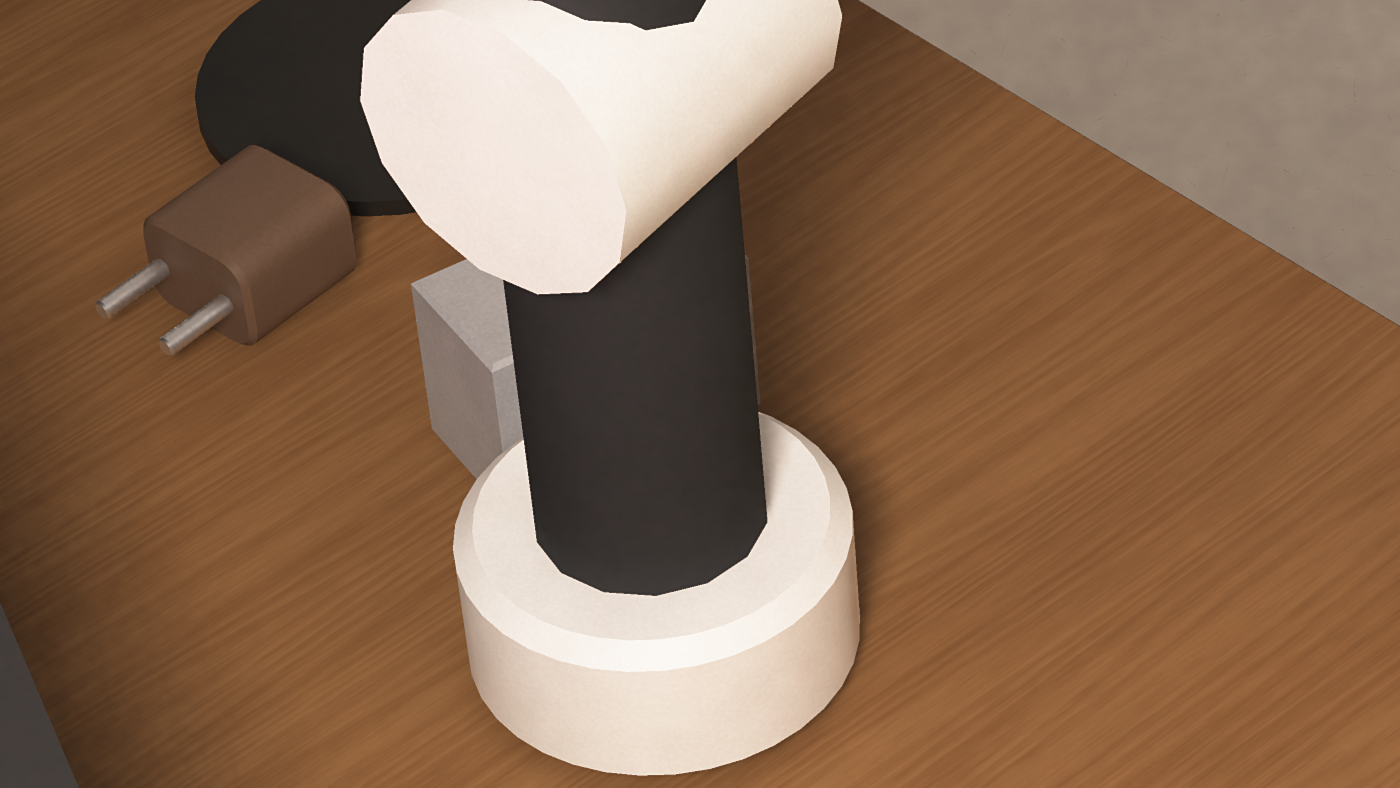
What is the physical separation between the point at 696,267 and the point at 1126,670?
0.131 m

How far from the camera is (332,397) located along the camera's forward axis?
0.992 meters

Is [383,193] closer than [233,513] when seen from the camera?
No

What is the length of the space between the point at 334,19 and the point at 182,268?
0.100 metres

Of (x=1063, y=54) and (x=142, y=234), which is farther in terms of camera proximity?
(x=1063, y=54)

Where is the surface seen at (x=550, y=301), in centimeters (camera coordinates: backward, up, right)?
(-85.0, 1.6, -2.6)

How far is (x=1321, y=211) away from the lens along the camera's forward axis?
2.446 m

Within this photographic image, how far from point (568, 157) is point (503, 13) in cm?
2.6

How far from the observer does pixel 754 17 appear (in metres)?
0.822

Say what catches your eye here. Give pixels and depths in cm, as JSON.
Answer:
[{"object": "plug", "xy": [242, 249], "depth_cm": 99.2}]

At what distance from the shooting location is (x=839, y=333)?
996 millimetres

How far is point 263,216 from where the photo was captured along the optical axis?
3.279 feet

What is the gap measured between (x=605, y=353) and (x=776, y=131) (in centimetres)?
20.2

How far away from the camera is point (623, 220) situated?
0.807 m

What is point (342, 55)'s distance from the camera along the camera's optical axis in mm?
1072

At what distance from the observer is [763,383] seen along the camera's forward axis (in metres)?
0.986

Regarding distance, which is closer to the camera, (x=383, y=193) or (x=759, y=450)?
(x=759, y=450)

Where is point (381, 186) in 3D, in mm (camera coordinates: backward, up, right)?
(-1036, 44, -68)
